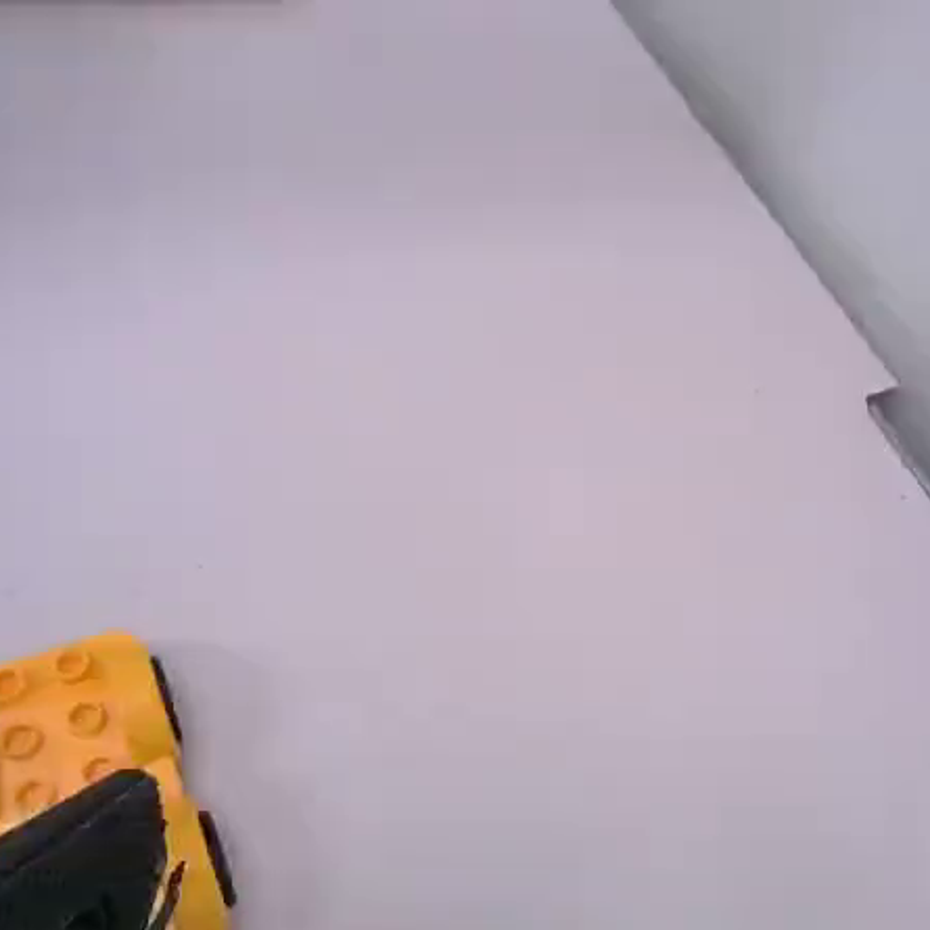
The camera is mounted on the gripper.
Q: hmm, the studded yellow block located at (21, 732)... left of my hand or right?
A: I'd say left.
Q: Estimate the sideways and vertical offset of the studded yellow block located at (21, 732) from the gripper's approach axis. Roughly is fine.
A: It's 0.14 m to the left and 0.07 m down in the gripper's frame.
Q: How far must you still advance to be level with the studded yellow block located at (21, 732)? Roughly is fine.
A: About 0.10 m along the axis.
